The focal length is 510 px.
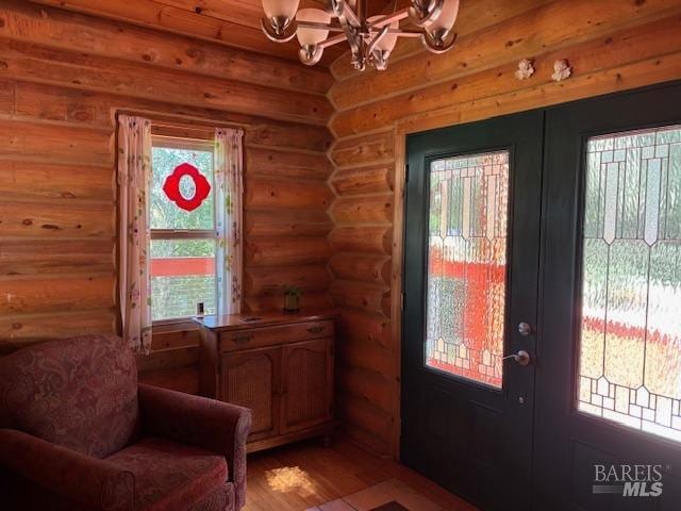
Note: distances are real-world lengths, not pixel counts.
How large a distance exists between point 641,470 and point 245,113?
10.2ft

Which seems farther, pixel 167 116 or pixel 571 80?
pixel 167 116

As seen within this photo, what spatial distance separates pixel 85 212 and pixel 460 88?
2312 mm

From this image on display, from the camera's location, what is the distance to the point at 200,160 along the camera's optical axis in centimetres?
351

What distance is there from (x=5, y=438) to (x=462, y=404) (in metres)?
2.26

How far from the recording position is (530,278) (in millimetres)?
2543

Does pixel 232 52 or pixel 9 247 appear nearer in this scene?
pixel 9 247

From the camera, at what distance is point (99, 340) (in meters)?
2.69

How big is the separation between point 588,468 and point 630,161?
4.56ft

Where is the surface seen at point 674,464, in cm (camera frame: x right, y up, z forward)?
(134, -84, 204)

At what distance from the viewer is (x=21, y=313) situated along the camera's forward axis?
285 cm

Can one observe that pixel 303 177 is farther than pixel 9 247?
Yes

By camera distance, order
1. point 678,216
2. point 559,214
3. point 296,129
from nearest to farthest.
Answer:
point 678,216 → point 559,214 → point 296,129

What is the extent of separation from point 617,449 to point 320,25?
2.14 m

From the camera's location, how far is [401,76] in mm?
3281

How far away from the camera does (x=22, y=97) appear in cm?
282

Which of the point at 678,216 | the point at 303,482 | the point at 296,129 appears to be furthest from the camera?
the point at 296,129

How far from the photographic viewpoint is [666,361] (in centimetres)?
207

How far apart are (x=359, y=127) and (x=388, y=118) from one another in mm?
348

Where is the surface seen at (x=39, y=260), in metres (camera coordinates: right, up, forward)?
(-1.72, -0.03, 2.90)

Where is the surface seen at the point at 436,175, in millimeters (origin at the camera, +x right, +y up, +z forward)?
(582, 486, 3072)

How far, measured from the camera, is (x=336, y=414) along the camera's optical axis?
3.95 meters

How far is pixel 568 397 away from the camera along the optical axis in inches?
94.2
